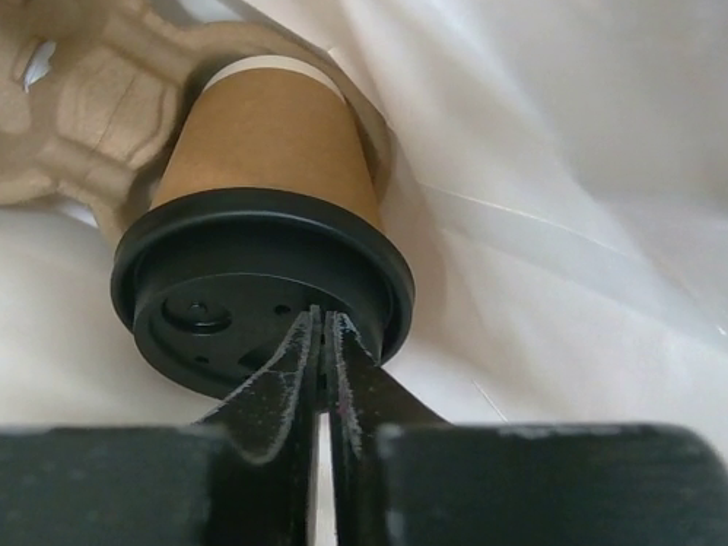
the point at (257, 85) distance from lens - 21.5 centimetres
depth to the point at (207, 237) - 15.3 centimetres
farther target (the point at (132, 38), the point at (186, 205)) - the point at (132, 38)
